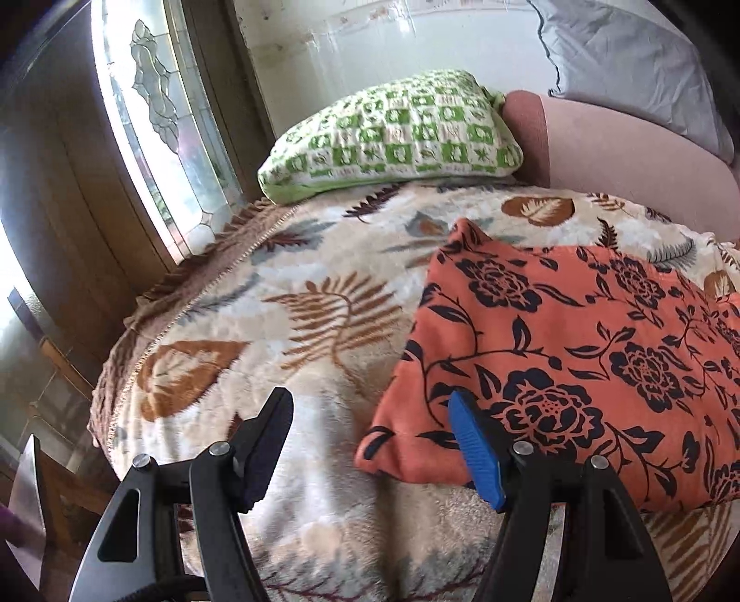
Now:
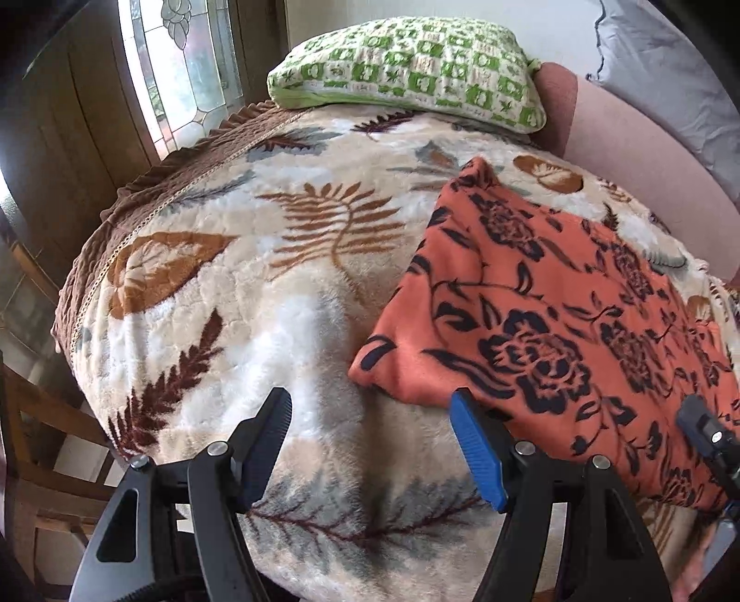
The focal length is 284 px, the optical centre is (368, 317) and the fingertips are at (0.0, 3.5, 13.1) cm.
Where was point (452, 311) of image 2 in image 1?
[447, 390]
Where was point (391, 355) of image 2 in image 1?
[391, 442]
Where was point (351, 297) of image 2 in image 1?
[352, 392]
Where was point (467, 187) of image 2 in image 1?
[454, 254]
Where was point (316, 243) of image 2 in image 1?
[319, 341]
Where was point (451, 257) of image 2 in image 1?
[442, 335]
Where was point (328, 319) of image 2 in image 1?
[332, 416]
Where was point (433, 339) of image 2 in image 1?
[428, 422]
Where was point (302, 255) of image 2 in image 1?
[307, 355]
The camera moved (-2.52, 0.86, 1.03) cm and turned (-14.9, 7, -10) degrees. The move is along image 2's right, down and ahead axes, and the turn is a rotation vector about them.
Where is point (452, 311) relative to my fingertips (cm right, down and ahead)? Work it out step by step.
Match in image 1: (447, 390)
Lens distortion: small
Without the rotation = (447, 390) rotated by (14.9, -7, 10) degrees = (402, 323)
Parallax in x = 402 - 452 = -50 px
Pixels from centre = 402 - 368 = 34 px
Depth = (focal length * move right - pixels from centre * move ahead) / parallax = (284 * (-2.52) - 34 * 1.03) / (-50) = (-715.68 - 35.02) / (-50) = -750.7 / (-50) = 15.0 cm
Right of the camera ~ 4.6 cm
Down from the camera ~ -0.4 cm
Offset = (right, down, depth) - fingertips = (4.6, -0.4, 15.0) - (0.0, 3.5, 13.1) = (4.6, -3.9, 1.9) cm
Would the fingertips close on that exact spot? no
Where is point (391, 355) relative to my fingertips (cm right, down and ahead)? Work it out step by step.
Match in image 1: (391, 442)
Lens distortion: small
Without the rotation = (391, 442) rotated by (14.9, -7, 10) degrees = (342, 361)
Parallax in x = 342 - 391 = -49 px
Pixels from centre = 342 - 368 = -26 px
Depth = (focal length * move right - pixels from centre * move ahead) / parallax = (284 * (-2.52) - (-26) * 1.03) / (-49) = (-715.68 - (-26.78)) / (-49) = -688.9 / (-49) = 14.1 cm
Right of the camera = (x - centre x) * depth / focal length = (391 - 368) * 14.1 / 284 = 1.1 cm
Down from the camera = (y - centre y) * depth / focal length = (355 - 317) * 14.1 / 284 = 1.9 cm
Offset = (right, down, depth) - fingertips = (1.1, 1.9, 14.1) - (0.0, 3.5, 13.1) = (1.1, -1.6, 1.0) cm
Would the fingertips close on that exact spot? maybe
